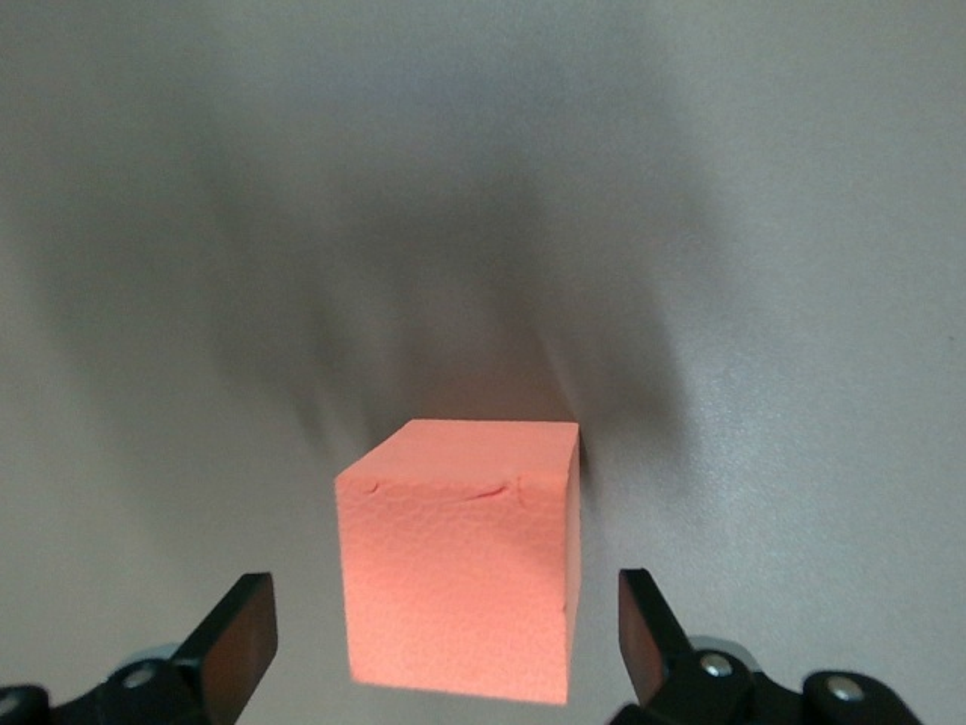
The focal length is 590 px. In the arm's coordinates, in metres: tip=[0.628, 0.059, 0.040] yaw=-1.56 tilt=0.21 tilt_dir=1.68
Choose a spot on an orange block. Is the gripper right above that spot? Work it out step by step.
Orange block: at (461, 512)
Going straight down, the gripper lands at: (448, 577)
Offset right in the picture ≈ 0.008 m
Offset up in the picture ≈ 0.027 m
Picture right, in the arm's axes = (cos(yaw), sin(yaw)) = (cos(-1.56), sin(-1.56)) = (0.011, -1.000)
Picture up, in the arm's axes = (-sin(yaw), cos(yaw)) = (1.000, 0.011)
Move = offset right × picture right + offset up × picture up = 0.008 × (0.011, -1.000) + 0.027 × (1.000, 0.011) = (0.027, -0.008) m
New position = tip + move = (0.628, 0.059) + (0.027, -0.008) = (0.655, 0.051) m
Length of the move = √(0.027² + (-0.008)²) = 0.028 m
Lined up (within 0.02 m)? 0.028 ≥ 0.02, so no
